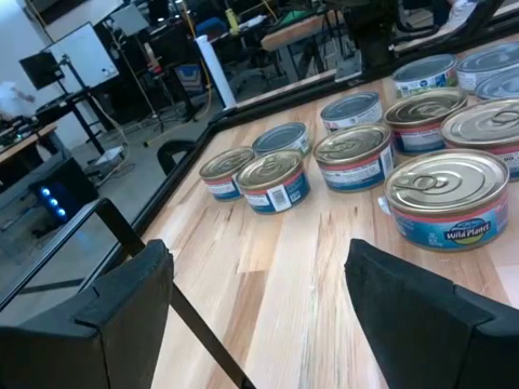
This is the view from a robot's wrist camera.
I want to add a text label beside the label @ (458, 233) on its side away from the gripper. Should it go to the left or right of the label @ (458, 233)?
Answer:
right
Would the label @ (458, 233) survive a crop that discards the right half of the image?
Answer:
no
